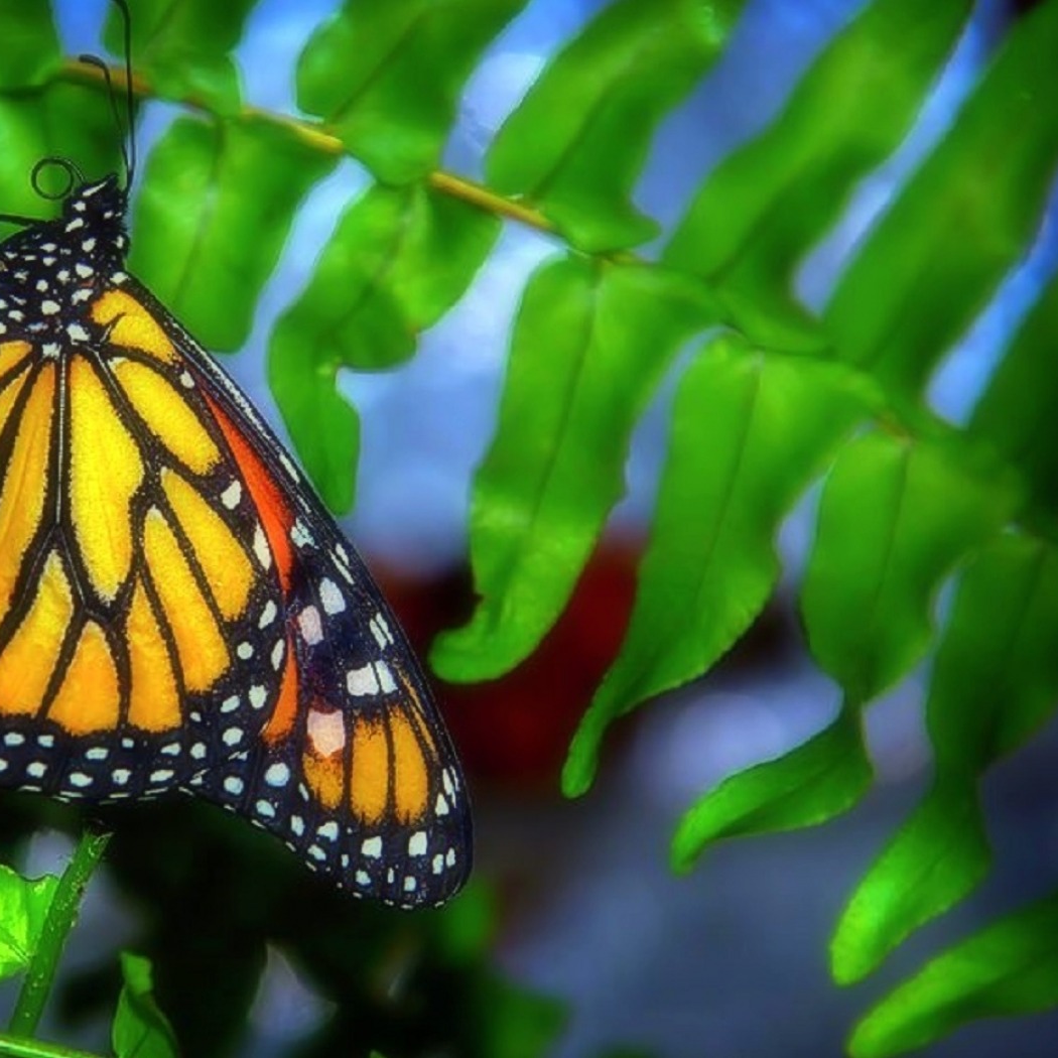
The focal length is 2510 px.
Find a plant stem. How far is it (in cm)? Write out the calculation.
Position in the image: (55, 933)
Edges: (16, 1035), (94, 831)
Span in pixels = √((94 - 16)² + (1035 - 831)²) = 218 px
Physical span ≈ 1.4 cm
Depth = focal length · physical span / span in pixels = 2510 · 1.4 / 218 = 16.1 cm
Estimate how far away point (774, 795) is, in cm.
18.6
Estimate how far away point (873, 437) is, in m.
0.19
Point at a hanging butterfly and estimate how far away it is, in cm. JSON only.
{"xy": [148, 581], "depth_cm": 18.1}
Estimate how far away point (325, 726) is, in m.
0.18
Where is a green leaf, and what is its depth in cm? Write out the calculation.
Position in the image: (720, 518)
Edges: (578, 793), (795, 359)
Span in pixels = √((795 - 578)² + (793 - 359)²) = 485 px
Physical span ≈ 3.7 cm
Depth = focal length · physical span / span in pixels = 2510 · 3.7 / 485 = 19.1 cm
